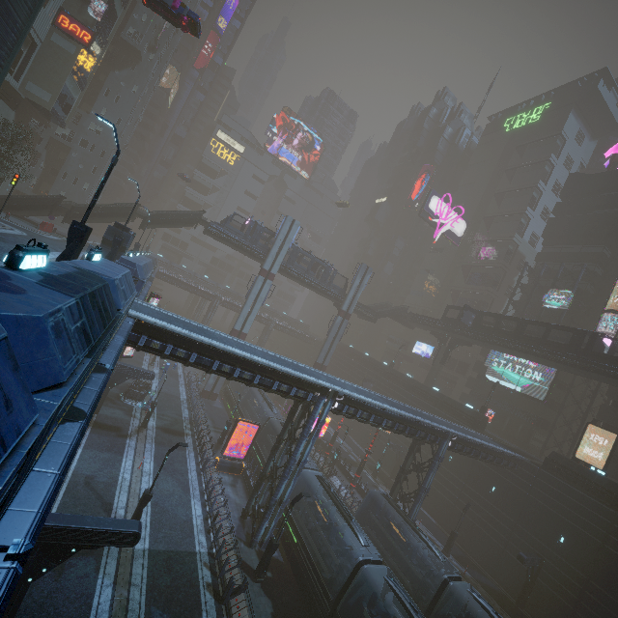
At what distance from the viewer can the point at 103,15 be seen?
34.3 meters

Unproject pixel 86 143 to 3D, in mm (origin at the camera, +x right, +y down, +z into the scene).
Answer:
(-35768, -26613, 49656)

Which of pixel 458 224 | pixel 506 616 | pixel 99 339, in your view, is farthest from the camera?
pixel 458 224

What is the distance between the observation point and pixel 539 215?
63812mm

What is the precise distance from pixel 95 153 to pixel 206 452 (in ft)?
168

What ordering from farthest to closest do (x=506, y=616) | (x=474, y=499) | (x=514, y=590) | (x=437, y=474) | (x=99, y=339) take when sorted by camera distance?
(x=437, y=474)
(x=474, y=499)
(x=514, y=590)
(x=506, y=616)
(x=99, y=339)

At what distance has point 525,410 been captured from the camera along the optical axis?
148 ft

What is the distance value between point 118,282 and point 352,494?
31908 millimetres

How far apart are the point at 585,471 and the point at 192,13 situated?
5167 cm

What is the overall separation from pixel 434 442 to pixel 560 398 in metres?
29.4

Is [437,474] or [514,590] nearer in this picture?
[514,590]

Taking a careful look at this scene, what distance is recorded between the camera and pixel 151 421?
3016 cm

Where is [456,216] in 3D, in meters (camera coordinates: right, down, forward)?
(33.57, -21.02, 70.44)

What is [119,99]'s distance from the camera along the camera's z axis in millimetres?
50344

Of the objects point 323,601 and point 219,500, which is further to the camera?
point 219,500

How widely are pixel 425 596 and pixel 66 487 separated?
81.8 ft

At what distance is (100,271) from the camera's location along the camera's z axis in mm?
9594

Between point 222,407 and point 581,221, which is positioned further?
point 581,221

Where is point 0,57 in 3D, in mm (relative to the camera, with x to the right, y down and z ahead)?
(-16162, -13178, 16188)

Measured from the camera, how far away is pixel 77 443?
5336mm

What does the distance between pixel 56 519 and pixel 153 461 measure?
47.4 ft

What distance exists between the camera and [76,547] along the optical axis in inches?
462

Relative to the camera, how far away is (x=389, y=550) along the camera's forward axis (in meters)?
24.5
